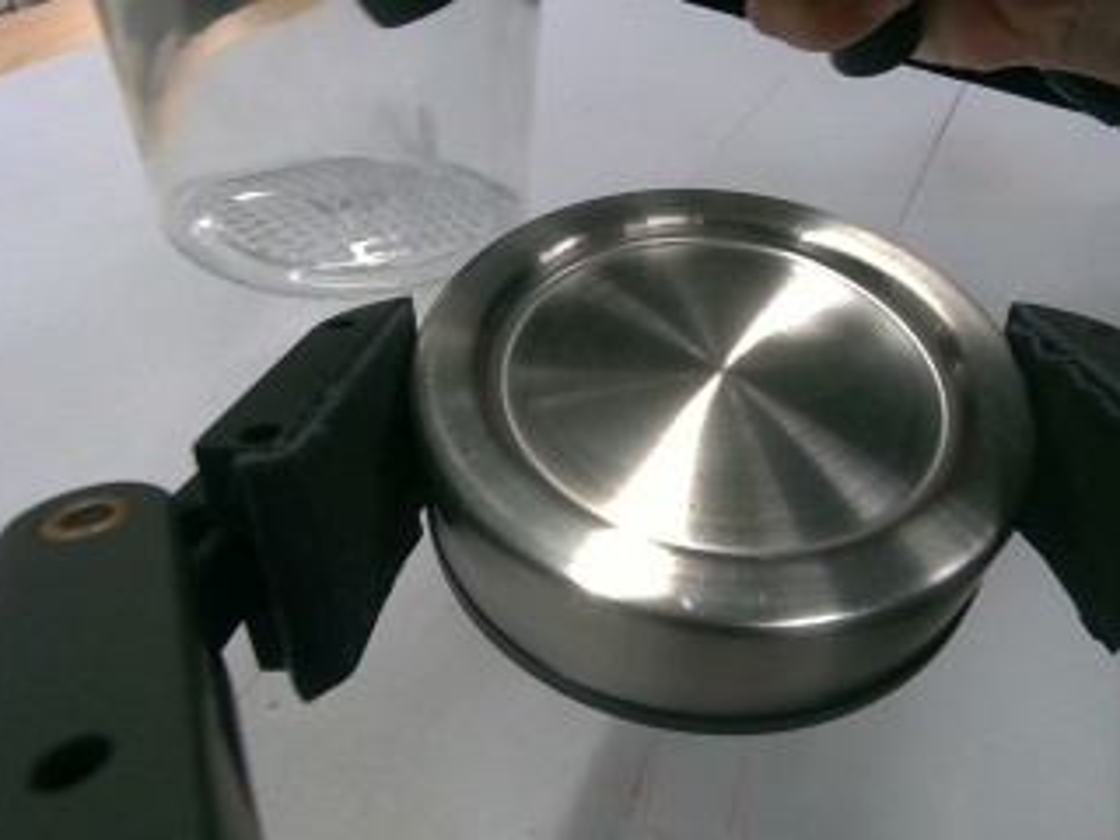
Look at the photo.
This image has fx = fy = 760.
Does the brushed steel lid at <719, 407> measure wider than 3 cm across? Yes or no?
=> yes
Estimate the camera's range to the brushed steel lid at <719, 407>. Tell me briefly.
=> The camera is 9.4 cm from the brushed steel lid at <719, 407>.
